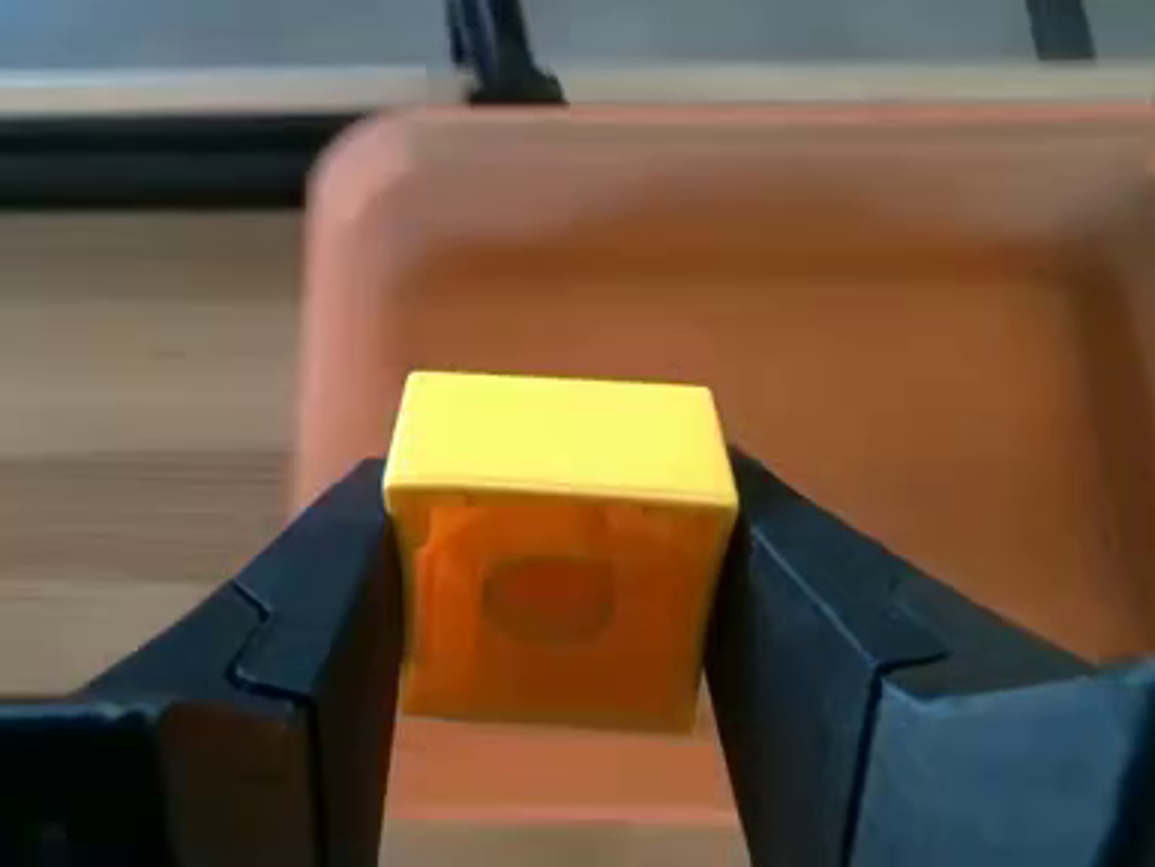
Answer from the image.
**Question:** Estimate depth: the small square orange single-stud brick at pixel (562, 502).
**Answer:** 8.2 centimetres

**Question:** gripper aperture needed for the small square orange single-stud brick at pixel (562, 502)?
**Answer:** 2.8 centimetres

